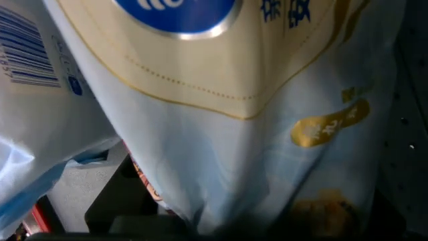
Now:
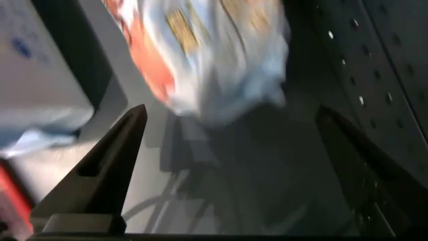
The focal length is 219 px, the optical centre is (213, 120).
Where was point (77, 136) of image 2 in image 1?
[105, 159]
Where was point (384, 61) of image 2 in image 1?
[418, 113]
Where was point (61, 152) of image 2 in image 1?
[86, 174]
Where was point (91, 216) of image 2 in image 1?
on the gripper
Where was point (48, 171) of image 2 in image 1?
[71, 190]
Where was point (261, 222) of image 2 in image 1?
out of view
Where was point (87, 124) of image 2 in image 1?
[114, 145]
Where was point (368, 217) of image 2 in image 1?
on the gripper
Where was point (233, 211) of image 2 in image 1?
out of view
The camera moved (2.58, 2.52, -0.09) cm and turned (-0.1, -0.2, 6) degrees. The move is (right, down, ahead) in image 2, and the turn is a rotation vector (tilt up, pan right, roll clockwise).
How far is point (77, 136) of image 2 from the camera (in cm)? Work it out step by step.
Match in image 1: (105, 159)
Lens distortion: small
Without the rotation = (105, 159) rotated by (0.1, 0.2, -6) degrees = (111, 170)
Disparity in x = 111 - 77 = 34 px
Pixels from centre = 111 - 213 = -102 px
Depth = (focal length * move right - pixels from centre * move ahead) / disparity = (219 * 2.58 - (-102) * (-0.09)) / 34 = (565.02 - 9.18) / 34 = 555.84 / 34 = 16.3 cm
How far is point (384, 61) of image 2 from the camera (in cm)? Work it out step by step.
Match in image 1: (418, 113)
Lens distortion: small
Without the rotation = (418, 113) rotated by (0.1, 0.2, -6) degrees = (418, 91)
Disparity in x = 418 - 384 = 34 px
Pixels from centre = 418 - 213 = 205 px
Depth = (focal length * move right - pixels from centre * move ahead) / disparity = (219 * 2.58 - 205 * (-0.09)) / 34 = (565.02 - (-18.45)) / 34 = 583.47 / 34 = 17.2 cm
